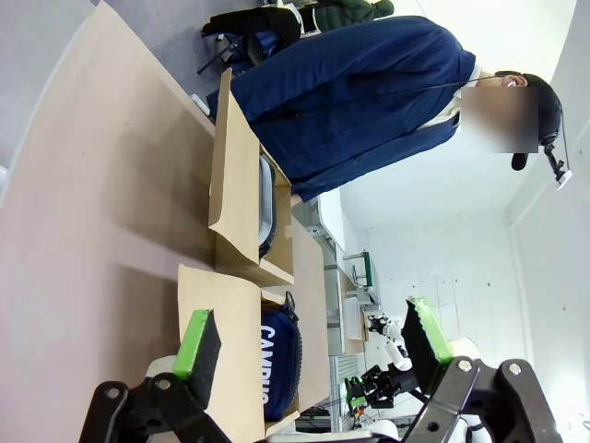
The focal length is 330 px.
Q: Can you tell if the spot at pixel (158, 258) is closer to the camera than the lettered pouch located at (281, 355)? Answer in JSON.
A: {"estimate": true}
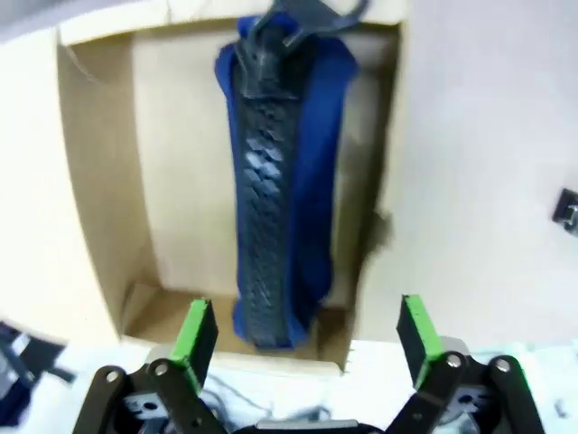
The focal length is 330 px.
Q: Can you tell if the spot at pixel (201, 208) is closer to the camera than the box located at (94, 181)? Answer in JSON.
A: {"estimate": false}
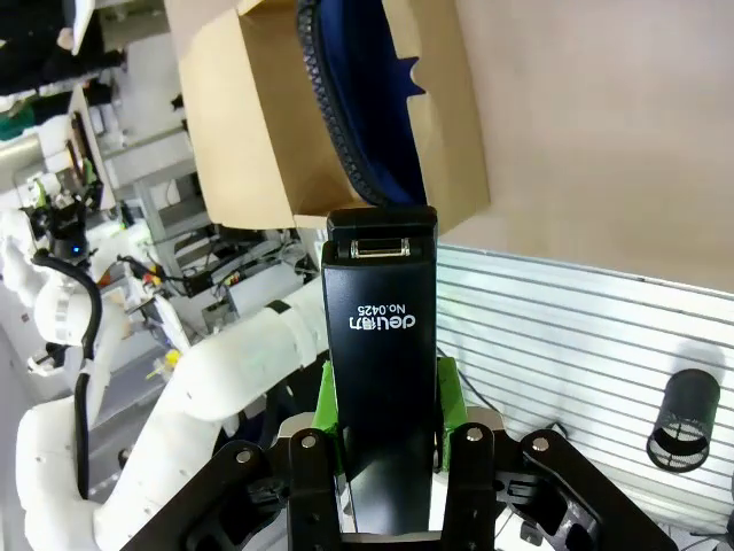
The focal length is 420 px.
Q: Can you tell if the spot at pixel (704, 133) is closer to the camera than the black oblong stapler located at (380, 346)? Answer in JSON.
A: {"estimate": false}
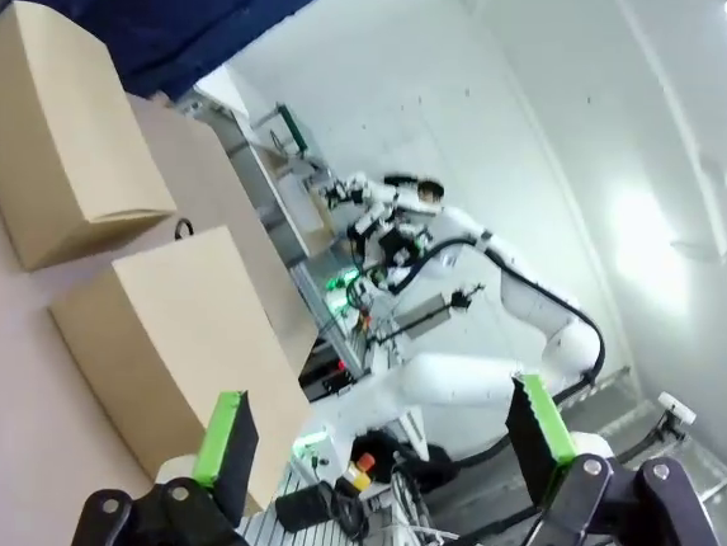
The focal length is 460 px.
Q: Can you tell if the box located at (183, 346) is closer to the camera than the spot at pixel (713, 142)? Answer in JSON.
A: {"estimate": true}
